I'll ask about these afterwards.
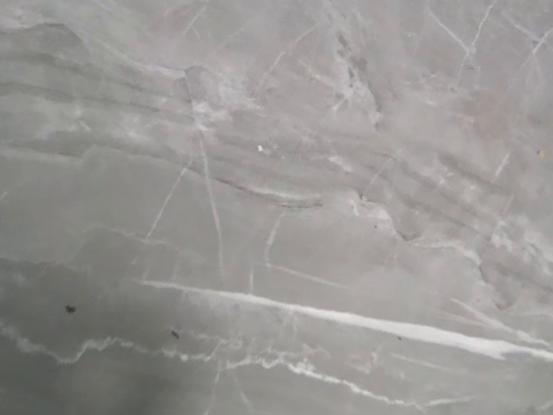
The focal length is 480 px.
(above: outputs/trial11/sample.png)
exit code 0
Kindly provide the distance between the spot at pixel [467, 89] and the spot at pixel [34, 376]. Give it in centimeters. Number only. 18.3
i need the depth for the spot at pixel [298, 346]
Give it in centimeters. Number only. 14.6
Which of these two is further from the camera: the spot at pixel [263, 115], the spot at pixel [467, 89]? spot at pixel [467, 89]
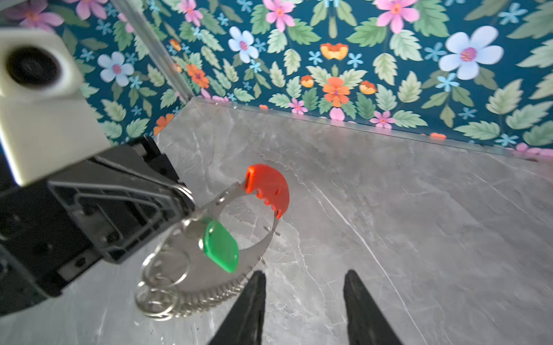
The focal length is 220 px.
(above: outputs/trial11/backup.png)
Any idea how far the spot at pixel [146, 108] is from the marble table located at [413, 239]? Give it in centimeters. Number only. 86.7
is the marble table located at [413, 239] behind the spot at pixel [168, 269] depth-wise Yes
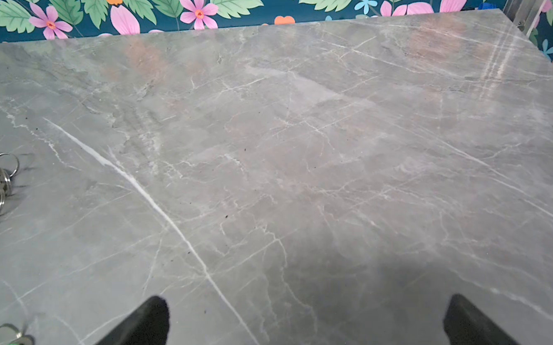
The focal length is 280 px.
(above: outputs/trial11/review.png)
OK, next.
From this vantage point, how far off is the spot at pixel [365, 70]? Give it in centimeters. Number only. 29.7
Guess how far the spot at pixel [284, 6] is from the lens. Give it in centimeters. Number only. 40.6
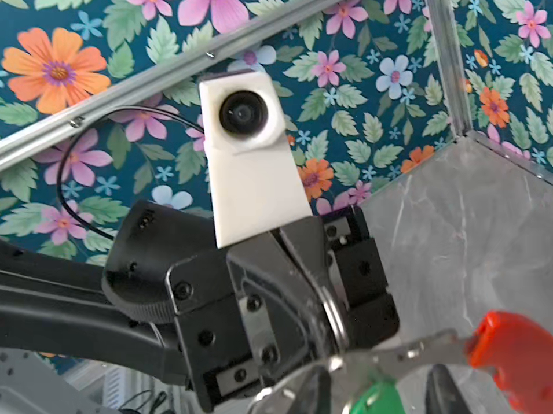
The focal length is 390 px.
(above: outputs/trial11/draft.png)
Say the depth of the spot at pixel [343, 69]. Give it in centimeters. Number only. 74.3
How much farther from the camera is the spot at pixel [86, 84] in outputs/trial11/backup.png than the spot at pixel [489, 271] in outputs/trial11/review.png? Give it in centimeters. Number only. 48.8
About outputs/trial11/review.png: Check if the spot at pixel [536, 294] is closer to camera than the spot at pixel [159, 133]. Yes
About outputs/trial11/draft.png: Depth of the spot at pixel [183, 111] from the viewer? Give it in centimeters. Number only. 71.7
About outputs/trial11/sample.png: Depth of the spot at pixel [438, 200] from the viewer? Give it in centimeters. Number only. 18.0
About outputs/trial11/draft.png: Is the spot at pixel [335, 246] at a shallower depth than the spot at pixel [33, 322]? Yes
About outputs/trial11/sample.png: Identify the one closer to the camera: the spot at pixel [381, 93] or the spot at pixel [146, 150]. spot at pixel [146, 150]
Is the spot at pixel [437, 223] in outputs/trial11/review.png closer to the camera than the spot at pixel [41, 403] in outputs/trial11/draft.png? Yes
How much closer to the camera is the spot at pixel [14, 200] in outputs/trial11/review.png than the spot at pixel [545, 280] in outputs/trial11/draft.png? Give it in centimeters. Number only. 25.4
